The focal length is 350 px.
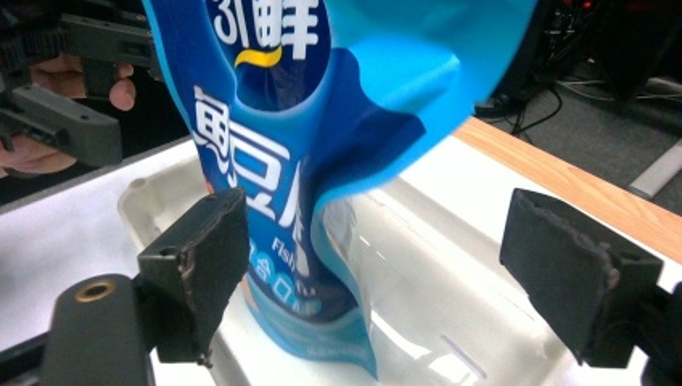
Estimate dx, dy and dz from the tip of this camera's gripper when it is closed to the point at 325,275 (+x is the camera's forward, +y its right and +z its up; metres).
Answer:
(0.031, -0.015, -0.028)

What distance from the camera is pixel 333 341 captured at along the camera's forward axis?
189 millimetres

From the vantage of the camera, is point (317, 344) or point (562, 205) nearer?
point (562, 205)

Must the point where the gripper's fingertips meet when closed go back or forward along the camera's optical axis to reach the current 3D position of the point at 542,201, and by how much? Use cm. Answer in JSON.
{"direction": "back", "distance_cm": 2.6}

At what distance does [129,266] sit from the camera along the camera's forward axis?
293 mm

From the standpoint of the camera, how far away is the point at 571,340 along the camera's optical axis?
0.242ft

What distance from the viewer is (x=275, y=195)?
138 mm

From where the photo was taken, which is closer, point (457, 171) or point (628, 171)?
point (457, 171)

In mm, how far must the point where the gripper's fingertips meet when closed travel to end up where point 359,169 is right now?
14

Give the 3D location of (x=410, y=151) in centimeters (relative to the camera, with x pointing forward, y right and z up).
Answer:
(9.9, 2.0, 1.1)

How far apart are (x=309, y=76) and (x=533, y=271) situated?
0.265 ft

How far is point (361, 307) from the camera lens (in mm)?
164

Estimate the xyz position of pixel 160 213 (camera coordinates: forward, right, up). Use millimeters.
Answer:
(328, -170, -19)

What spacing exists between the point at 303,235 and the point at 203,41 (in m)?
0.081

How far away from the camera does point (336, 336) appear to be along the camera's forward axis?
7.19 inches

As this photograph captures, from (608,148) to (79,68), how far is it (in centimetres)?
162.8

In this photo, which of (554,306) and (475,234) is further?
(475,234)

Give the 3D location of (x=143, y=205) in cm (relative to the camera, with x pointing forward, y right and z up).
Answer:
(31.1, -17.6, -1.1)

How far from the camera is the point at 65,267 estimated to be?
0.969 feet

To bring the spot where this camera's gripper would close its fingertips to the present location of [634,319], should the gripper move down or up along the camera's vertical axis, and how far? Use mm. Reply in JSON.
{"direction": "down", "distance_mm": 17}

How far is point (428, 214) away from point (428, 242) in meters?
0.023

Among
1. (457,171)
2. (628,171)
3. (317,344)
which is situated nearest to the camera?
(317,344)

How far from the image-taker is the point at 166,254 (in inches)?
2.52

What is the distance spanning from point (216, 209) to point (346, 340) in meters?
0.133

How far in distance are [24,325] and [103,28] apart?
0.228 metres

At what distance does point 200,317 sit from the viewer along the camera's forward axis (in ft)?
0.226

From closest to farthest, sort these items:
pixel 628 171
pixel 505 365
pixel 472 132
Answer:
1. pixel 505 365
2. pixel 472 132
3. pixel 628 171
